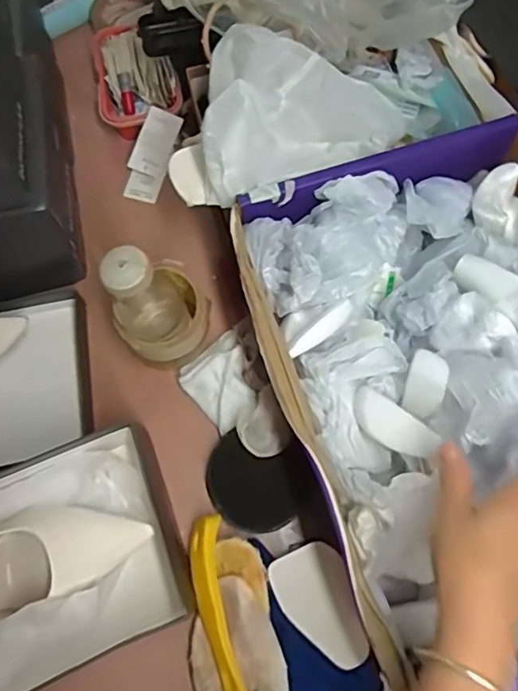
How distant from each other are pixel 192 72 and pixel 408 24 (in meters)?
0.24

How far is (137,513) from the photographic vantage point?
547 mm

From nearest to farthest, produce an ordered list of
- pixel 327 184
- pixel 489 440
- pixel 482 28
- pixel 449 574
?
pixel 449 574
pixel 489 440
pixel 327 184
pixel 482 28

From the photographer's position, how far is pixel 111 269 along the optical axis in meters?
0.45

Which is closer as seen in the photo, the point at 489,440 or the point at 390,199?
the point at 489,440

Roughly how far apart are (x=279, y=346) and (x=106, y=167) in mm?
377

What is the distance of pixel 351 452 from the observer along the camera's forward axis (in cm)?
48.1

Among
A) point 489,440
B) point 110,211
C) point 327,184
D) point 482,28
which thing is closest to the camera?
point 489,440

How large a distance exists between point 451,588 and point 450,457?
9.3cm

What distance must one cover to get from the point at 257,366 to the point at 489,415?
0.730 ft

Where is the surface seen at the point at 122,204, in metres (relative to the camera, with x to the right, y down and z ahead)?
(-0.167, -0.177, 0.678)

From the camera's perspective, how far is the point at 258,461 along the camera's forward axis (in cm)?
55.9

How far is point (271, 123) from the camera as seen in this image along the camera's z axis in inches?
20.59

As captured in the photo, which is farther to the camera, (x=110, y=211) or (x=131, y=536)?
(x=110, y=211)

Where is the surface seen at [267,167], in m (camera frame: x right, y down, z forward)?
(0.008, -0.166, 0.502)

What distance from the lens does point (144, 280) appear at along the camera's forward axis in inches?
17.74

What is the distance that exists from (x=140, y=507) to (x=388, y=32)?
0.52 meters

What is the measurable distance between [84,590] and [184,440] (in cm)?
14.9

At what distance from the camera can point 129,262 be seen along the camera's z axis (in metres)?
0.45

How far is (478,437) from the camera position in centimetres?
46.8

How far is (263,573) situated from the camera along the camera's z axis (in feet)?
1.76

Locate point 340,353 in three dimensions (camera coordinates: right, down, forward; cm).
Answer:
(7.0, 0.1, 49.7)

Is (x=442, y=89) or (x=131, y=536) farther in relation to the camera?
(x=442, y=89)
